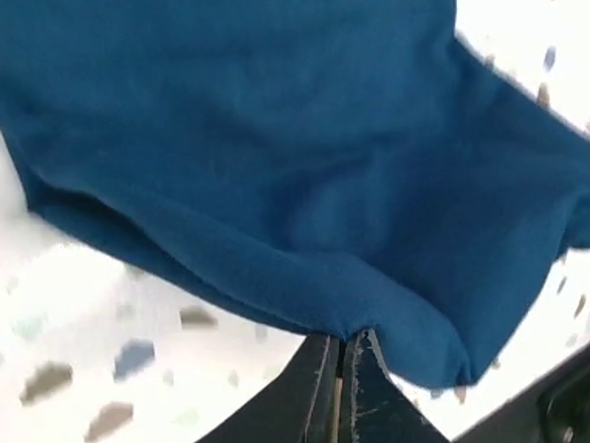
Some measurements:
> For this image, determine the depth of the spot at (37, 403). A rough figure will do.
around 9 in
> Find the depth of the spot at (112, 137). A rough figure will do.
around 9 in
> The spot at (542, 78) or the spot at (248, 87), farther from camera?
the spot at (542, 78)
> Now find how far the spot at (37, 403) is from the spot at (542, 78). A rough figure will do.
around 13 in
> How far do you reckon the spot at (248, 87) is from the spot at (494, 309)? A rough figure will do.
around 5 in
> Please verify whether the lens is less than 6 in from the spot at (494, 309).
no
